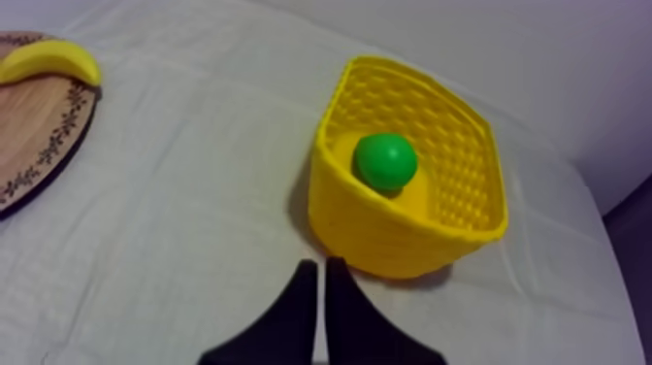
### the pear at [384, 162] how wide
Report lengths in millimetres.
61 millimetres

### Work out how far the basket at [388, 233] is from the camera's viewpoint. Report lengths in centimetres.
Roughly 26.8 centimetres.

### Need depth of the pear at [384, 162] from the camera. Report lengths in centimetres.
Roughly 36.3 centimetres from the viewpoint.

